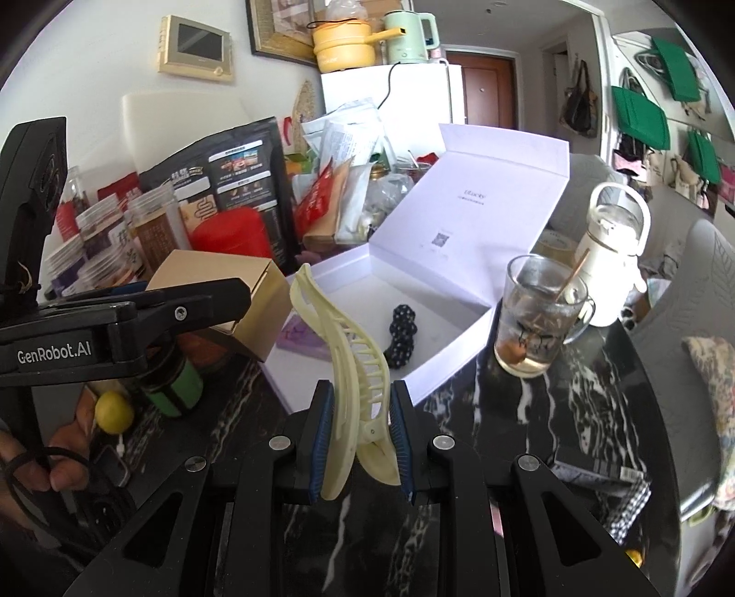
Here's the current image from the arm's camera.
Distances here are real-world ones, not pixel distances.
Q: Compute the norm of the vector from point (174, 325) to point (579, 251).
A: Around 42.9 cm.
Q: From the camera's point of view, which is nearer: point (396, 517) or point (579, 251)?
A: Point (396, 517).
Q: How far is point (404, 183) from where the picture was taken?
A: Around 41.2 cm.
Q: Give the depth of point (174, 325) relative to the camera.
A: Around 8.5 cm.
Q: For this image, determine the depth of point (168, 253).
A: Around 24.8 cm.
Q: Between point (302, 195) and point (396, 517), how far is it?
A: Around 59.2 cm.
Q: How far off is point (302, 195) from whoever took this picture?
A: Around 56.9 cm.
